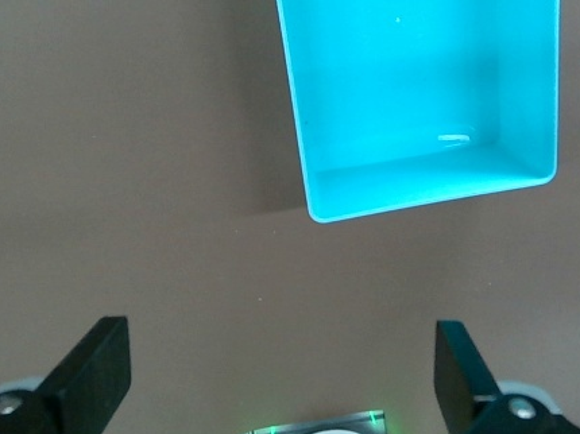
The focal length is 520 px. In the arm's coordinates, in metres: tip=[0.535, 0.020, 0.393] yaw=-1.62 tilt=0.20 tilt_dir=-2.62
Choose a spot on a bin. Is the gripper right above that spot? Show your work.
Bin: pixel (433, 179)
Going straight down, the gripper lands at: (265, 94)
Gap right in the picture: about 0.160 m
Gap up in the picture: about -0.078 m
Picture right, in the arm's axes = (cos(yaw), sin(yaw)) = (cos(-1.62), sin(-1.62)) = (-0.049, -0.999)
Picture up, in the arm's axes = (-sin(yaw), cos(yaw)) = (0.999, -0.049)
Move = gap right * picture right + gap up * picture up = 0.160 * (-0.049, -0.999) + (-0.078) * (0.999, -0.049) = (-0.086, -0.156) m
Target = tip + move = (0.535, 0.020) + (-0.086, -0.156) = (0.449, -0.136) m
Length of the move = sqrt((-0.086)^2 + (-0.156)^2) = 0.178 m
Lined up (within 0.02 m)? 0.178 >= 0.02, so no
